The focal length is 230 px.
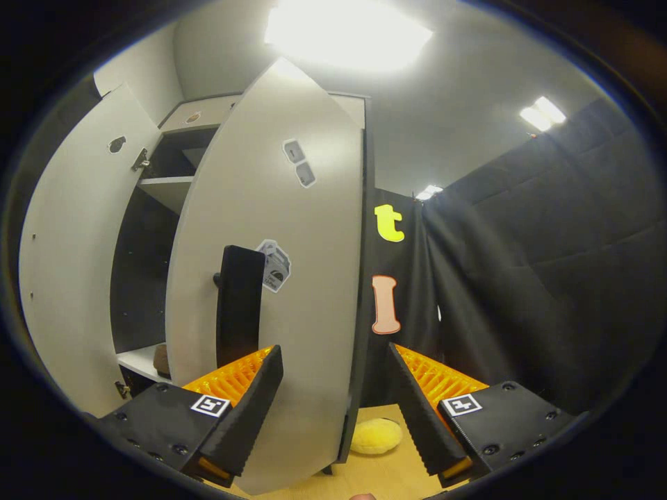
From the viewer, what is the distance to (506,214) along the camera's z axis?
28.47 inches

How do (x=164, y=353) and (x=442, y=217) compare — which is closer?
(x=164, y=353)

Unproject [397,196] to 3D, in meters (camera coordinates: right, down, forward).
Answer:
(0.455, -0.430, 1.496)

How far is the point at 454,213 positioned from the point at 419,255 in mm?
362

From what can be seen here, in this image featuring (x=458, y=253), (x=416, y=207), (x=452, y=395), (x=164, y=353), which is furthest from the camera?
(x=416, y=207)

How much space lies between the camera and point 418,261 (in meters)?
1.27

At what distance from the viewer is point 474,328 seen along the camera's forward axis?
82.6 centimetres

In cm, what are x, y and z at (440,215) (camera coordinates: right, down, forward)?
(65.8, -24.3, 124.2)

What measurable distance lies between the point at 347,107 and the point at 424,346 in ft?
4.04

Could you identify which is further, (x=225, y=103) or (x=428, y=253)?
(x=428, y=253)

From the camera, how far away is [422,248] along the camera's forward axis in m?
1.31

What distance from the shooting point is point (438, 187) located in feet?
4.67

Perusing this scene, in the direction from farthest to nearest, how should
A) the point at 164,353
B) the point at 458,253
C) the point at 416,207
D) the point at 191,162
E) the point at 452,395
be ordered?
the point at 416,207
the point at 458,253
the point at 191,162
the point at 164,353
the point at 452,395

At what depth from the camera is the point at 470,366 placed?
762 millimetres

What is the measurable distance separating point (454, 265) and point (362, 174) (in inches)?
37.25

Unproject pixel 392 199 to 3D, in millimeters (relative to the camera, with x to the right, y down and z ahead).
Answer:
(409, -396, 1465)

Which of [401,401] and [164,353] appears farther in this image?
[164,353]

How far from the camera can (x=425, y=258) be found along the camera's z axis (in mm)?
1274

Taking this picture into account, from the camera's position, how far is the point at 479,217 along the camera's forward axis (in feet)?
2.96

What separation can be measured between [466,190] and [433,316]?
805 millimetres

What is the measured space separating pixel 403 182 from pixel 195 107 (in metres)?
1.40

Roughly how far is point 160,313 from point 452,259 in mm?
1302

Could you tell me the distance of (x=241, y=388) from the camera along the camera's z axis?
85mm
